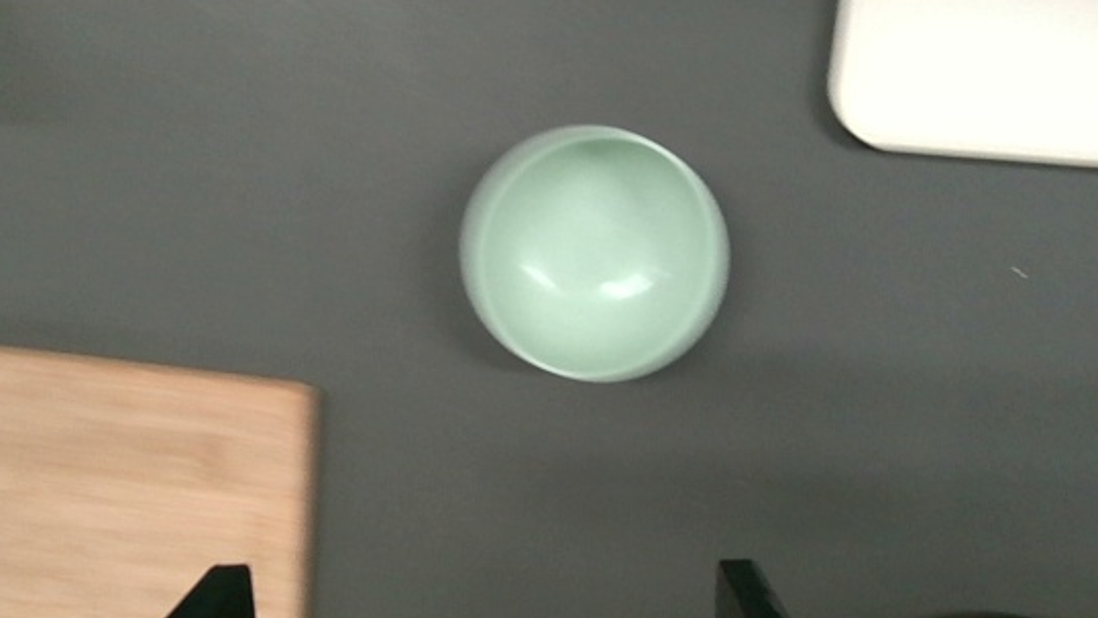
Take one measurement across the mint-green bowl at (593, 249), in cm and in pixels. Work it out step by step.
Physical span ≈ 13.6 cm
Edge pixels: (537, 367), (650, 141)
Span in pixels = √((650 − 537)² + (367 − 141)²) = 253 px
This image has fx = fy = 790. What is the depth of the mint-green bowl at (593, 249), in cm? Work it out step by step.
Distance from the camera = focal length × physical span / span in pixels = 790 × 13.6 / 253 = 42.5 cm
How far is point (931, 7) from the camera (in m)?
0.441
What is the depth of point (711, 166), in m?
0.467
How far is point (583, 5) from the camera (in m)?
0.451
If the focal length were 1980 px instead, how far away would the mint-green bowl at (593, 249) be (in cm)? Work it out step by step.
Distance from the camera = focal length × physical span / span in pixels = 1980 × 13.6 / 253 = 106.4 cm
